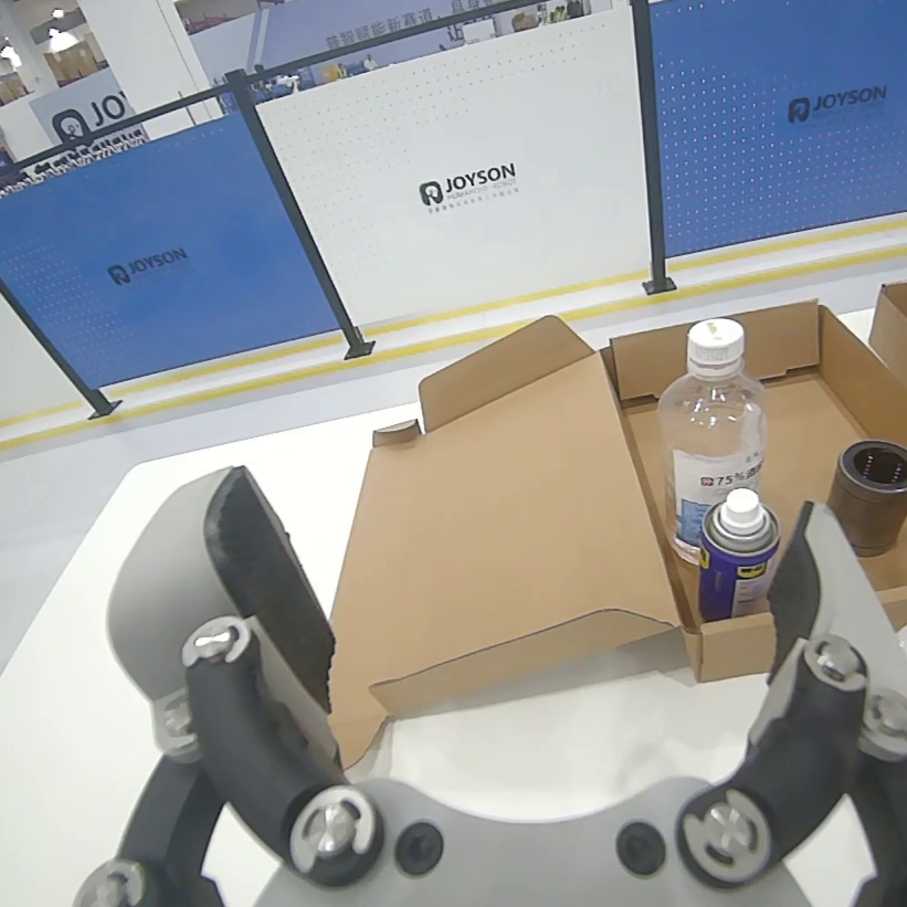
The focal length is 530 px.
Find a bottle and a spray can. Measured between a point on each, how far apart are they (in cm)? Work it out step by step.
Bottle: pixel (714, 409), depth ≈ 30.7 cm
Spray can: pixel (739, 530), depth ≈ 29.3 cm
Offset across the image ≈ 7.0 cm
Depth offset = 30.7 - 29.3 = 1.4 cm
Total distance = sqrt(offset across the image^2 + depth offset^2) = sqrt(7.0^2 + 1.4^2) = 7.1 cm
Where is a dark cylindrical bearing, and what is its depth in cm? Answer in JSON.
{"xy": [876, 482], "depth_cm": 35.7}
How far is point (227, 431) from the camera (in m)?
2.216
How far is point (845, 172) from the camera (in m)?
2.149
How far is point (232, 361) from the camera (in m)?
2.645
